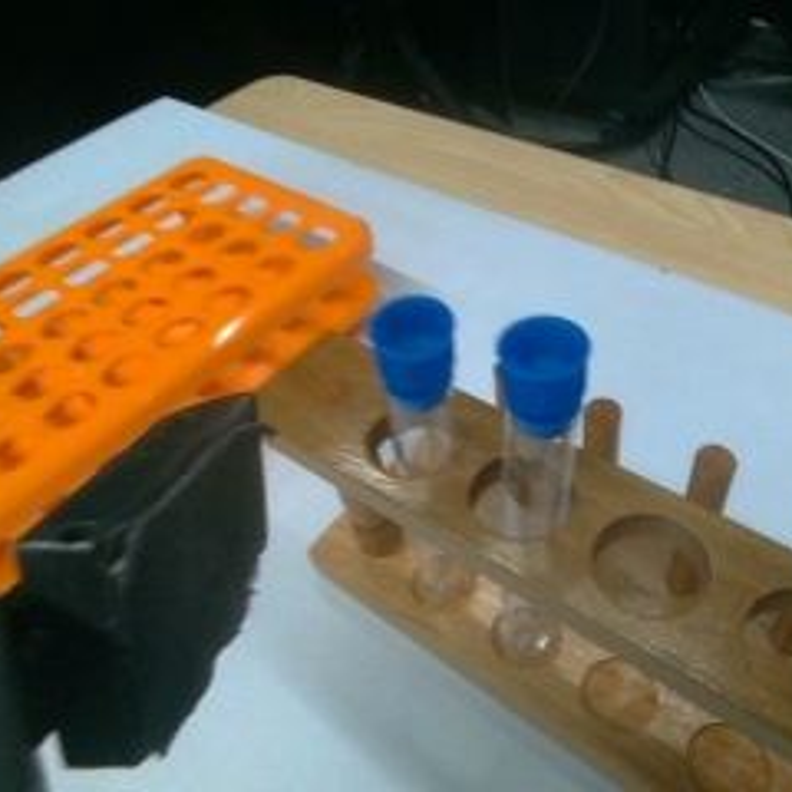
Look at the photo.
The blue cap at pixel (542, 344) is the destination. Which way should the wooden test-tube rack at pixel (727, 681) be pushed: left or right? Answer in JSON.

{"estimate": "left"}

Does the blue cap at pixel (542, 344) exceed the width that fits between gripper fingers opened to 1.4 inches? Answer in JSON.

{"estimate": false}

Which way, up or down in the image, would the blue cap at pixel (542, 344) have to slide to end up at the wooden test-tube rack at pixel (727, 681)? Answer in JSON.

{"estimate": "down"}

